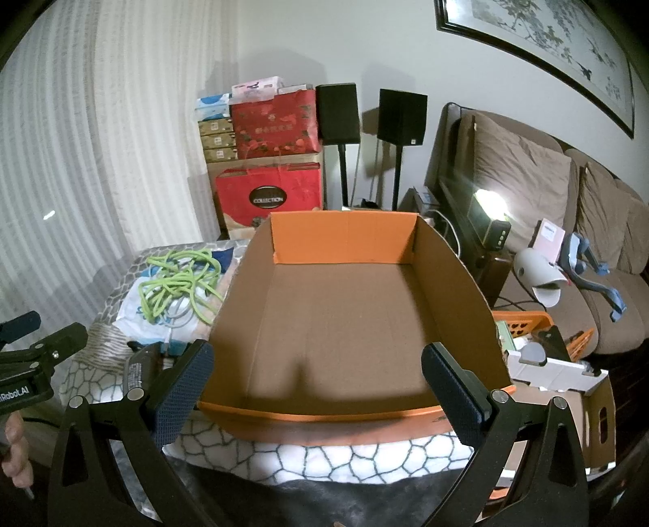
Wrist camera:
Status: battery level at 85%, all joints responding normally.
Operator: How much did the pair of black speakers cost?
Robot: I can't tell what the speakers cost from a photo.
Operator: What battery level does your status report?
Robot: My status reports a battery level of 85%.
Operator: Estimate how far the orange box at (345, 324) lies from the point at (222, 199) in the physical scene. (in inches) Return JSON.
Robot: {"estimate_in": 24}
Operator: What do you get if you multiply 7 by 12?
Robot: Multiplying 7 by 12 gives 84.
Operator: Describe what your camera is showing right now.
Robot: A large open cardboard box sits on a patterned cloth between black gripper jaws, with speakers, stacked packages and a brown sofa behind it.
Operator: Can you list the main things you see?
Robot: Open cardboard box, green cord, speakers, red packages, sofa, lamp, curtain, framed picture, black grippers.
